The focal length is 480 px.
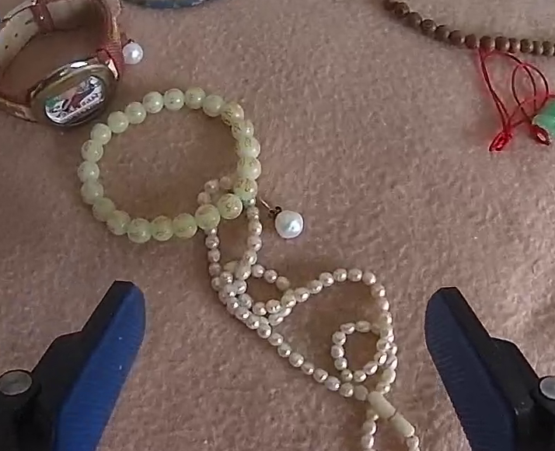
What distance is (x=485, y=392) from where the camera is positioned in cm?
7.4

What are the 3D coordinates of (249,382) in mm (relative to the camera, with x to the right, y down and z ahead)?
(-8, 47, 137)

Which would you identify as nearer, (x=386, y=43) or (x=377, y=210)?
(x=377, y=210)

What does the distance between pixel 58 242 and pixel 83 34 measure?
0.089m

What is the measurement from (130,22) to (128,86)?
0.107 feet

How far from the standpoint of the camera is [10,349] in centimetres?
13.6

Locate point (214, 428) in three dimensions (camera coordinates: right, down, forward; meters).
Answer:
(-0.018, 0.060, 0.132)

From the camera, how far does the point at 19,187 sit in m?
0.153

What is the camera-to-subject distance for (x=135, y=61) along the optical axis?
17.0cm

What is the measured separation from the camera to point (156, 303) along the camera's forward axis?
0.143m

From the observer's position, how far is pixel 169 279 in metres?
0.146

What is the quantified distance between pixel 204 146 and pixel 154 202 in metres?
0.026

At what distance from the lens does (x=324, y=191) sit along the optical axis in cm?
15.6

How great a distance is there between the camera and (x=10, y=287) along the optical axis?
143mm

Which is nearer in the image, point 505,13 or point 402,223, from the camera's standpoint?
point 402,223

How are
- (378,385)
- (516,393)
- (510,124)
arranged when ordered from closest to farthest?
(516,393), (378,385), (510,124)

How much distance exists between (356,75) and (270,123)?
3.8 cm
